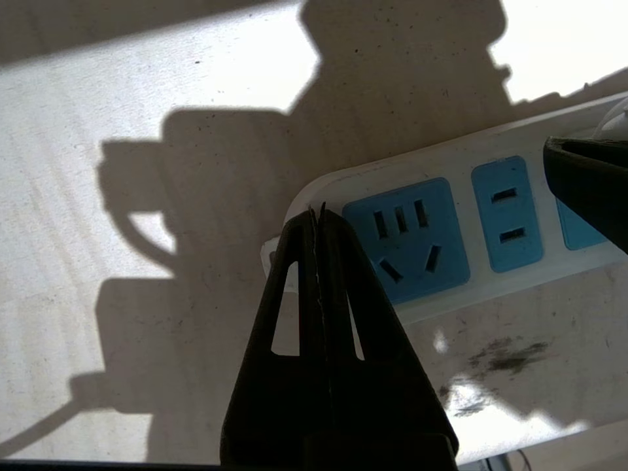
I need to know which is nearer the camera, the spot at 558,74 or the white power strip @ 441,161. The white power strip @ 441,161.
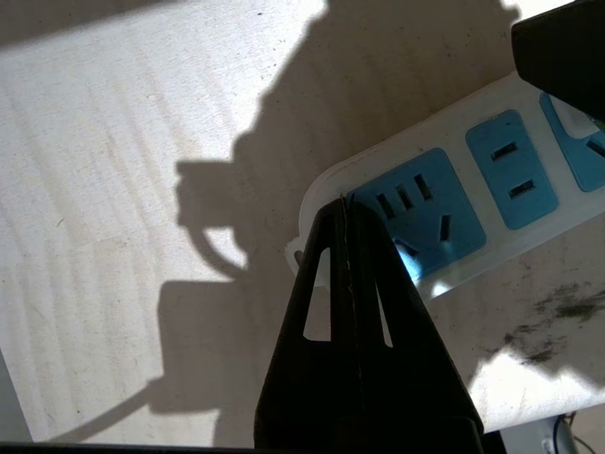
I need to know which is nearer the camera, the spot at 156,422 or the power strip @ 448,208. The power strip @ 448,208.
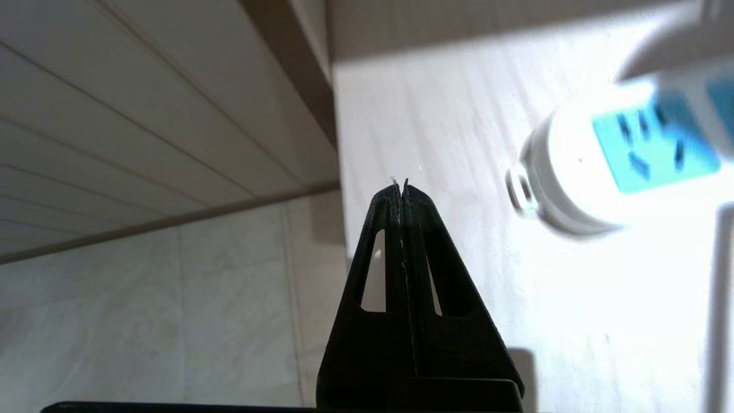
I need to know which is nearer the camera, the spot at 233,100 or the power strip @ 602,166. The power strip @ 602,166.
